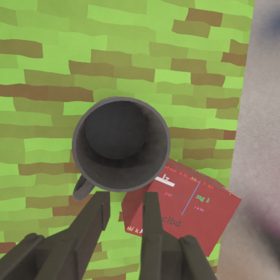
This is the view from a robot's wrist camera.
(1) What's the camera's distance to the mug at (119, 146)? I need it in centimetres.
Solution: 26.6 cm
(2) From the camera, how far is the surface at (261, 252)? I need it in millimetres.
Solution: 1621 mm
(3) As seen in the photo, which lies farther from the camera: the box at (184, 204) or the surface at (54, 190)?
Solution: the surface at (54, 190)
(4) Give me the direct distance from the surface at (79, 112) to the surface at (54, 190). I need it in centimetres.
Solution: 10.7 cm
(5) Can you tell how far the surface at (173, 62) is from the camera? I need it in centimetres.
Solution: 25.8 cm
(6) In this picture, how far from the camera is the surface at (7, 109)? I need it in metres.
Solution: 0.239 m
